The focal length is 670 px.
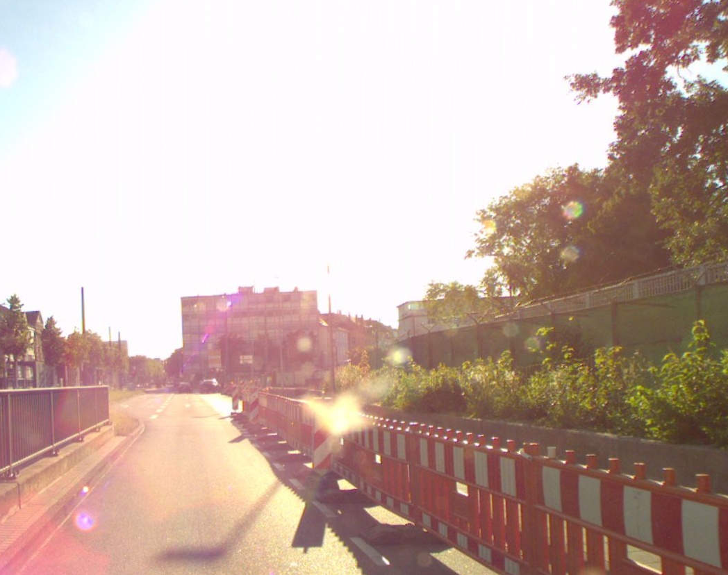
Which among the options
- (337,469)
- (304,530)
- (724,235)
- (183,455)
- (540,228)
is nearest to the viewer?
(304,530)

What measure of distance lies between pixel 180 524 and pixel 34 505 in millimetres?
1695

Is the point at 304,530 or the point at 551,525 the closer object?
the point at 551,525

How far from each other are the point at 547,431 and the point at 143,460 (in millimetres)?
7062

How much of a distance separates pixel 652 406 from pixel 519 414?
336 centimetres

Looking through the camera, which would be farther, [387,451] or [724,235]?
[724,235]

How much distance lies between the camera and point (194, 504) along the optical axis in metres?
7.86

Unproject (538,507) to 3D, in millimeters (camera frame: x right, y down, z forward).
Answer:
(1047, 1400, 4626)

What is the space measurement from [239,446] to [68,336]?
3824 cm

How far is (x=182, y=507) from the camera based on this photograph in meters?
7.61

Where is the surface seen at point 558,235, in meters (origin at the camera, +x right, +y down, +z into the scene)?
(15.41, -3.99, 66.23)

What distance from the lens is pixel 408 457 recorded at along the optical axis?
6888 mm

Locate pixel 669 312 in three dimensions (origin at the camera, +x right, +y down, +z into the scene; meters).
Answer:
(4.76, 0.52, 13.10)

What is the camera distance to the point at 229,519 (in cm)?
712

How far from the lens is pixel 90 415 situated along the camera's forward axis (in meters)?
13.1

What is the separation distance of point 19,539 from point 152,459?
298 inches

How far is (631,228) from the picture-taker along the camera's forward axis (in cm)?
4895

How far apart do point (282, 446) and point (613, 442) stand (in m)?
7.69

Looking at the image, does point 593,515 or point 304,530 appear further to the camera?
point 304,530

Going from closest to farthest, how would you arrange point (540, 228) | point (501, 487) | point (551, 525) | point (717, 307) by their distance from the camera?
1. point (551, 525)
2. point (501, 487)
3. point (717, 307)
4. point (540, 228)

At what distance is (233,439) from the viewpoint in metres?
16.7

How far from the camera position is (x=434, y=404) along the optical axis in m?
14.8

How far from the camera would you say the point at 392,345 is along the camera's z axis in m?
32.6
